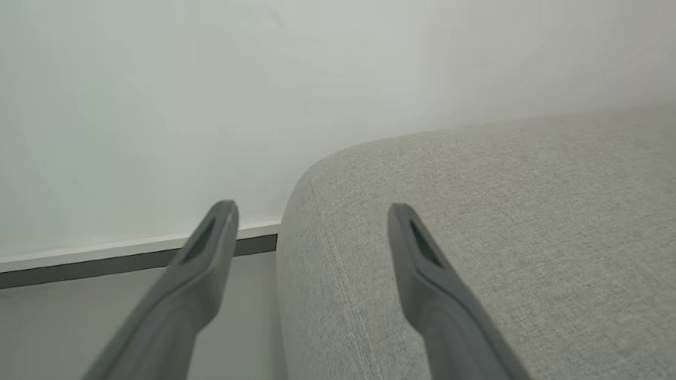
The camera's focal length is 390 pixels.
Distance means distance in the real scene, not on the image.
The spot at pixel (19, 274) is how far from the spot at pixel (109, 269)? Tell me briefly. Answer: Around 15.2 cm, point to point.
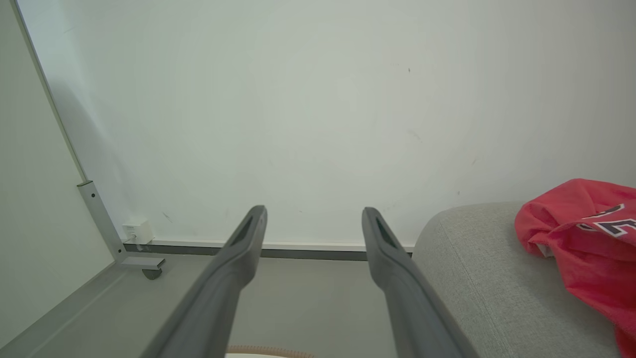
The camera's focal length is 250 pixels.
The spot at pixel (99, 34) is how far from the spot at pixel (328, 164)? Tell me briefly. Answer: Around 77.4 cm, point to point.
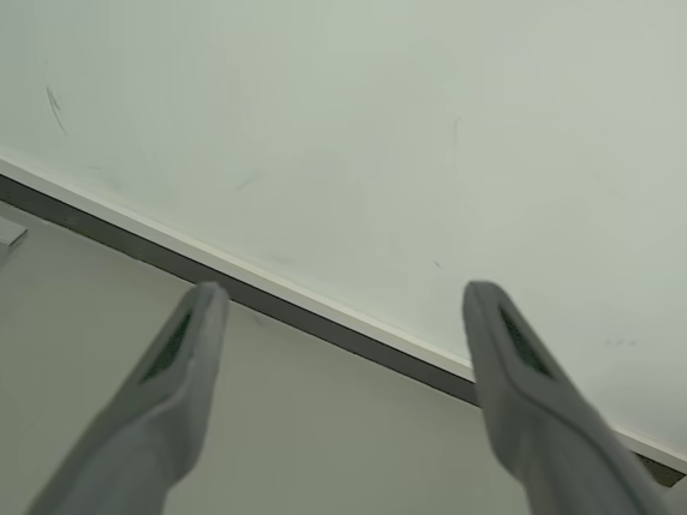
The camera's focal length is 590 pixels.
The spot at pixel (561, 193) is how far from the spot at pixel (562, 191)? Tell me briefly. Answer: Around 0.3 cm, point to point.
